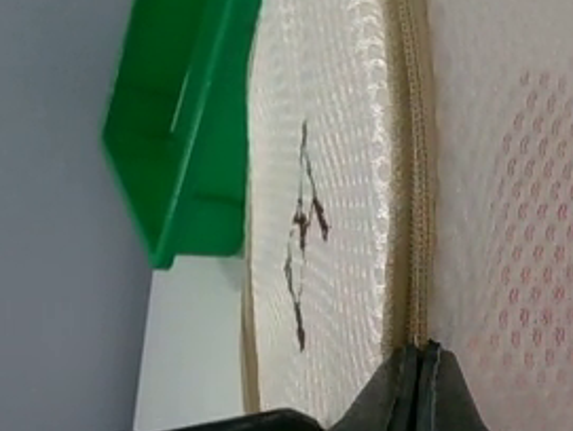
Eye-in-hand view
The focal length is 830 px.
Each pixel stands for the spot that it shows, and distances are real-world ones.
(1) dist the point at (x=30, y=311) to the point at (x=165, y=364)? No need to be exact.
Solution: about 15 cm
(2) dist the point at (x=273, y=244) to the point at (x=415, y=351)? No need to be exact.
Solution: about 11 cm
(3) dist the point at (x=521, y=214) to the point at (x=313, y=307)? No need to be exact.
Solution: about 7 cm
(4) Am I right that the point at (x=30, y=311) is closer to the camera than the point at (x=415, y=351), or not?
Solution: nope
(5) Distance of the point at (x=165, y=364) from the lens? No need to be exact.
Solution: about 76 cm
